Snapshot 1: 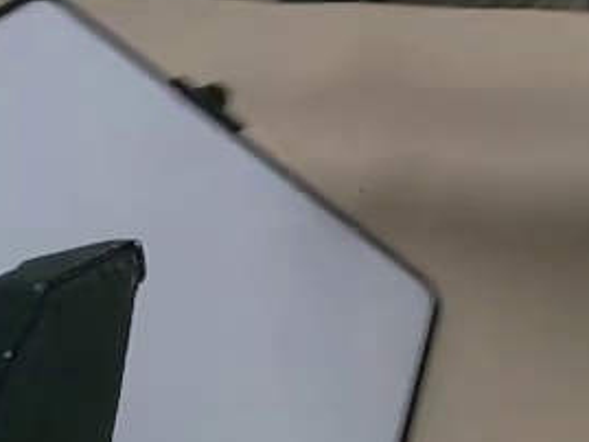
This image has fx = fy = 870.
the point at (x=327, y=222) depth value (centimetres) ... 33
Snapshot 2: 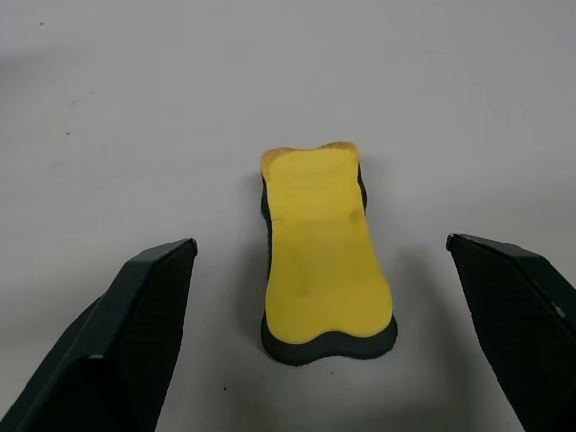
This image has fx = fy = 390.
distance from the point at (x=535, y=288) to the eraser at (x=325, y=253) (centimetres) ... 5
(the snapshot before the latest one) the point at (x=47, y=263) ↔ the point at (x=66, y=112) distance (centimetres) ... 21
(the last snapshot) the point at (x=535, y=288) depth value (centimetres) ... 7
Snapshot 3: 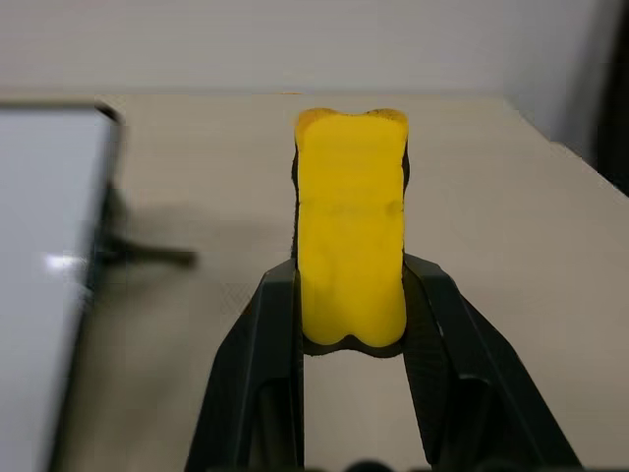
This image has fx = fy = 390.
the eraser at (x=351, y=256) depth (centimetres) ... 9
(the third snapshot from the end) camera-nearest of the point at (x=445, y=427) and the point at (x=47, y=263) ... point at (x=47, y=263)
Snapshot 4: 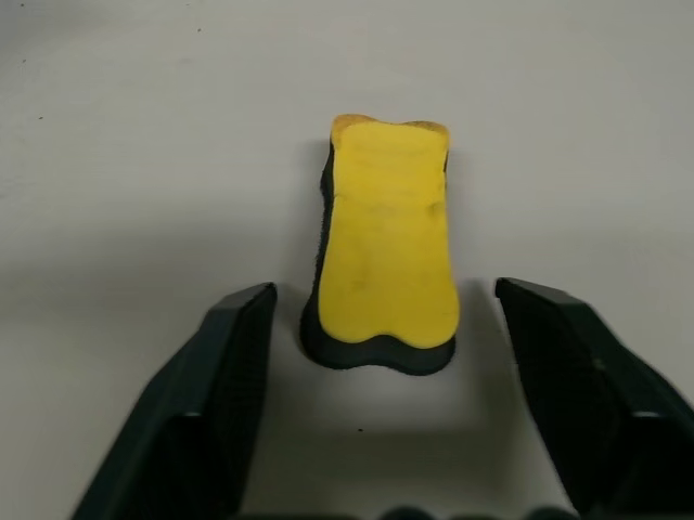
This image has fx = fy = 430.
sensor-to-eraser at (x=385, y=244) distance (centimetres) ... 10
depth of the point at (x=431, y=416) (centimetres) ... 10
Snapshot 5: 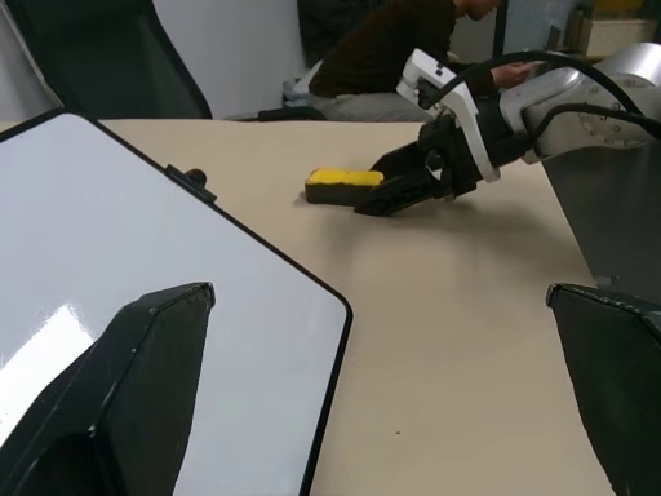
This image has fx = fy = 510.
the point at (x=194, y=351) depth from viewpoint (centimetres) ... 9
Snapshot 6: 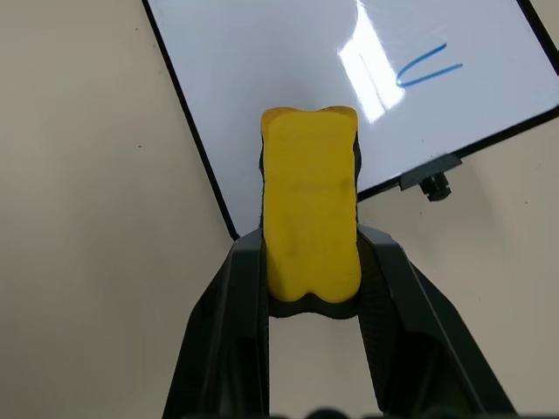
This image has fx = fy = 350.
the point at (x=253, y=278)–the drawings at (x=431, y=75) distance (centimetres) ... 14
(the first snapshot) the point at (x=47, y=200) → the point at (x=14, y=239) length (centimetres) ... 2
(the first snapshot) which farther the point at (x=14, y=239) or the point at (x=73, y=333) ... point at (x=14, y=239)
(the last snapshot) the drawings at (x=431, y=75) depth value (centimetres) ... 16
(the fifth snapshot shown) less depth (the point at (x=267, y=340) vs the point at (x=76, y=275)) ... point at (x=76, y=275)
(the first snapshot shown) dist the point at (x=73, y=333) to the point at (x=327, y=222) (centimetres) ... 25
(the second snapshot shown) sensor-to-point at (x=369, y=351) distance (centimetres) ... 10
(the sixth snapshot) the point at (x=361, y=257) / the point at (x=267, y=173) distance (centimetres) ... 3
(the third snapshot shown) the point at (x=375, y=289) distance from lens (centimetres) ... 9
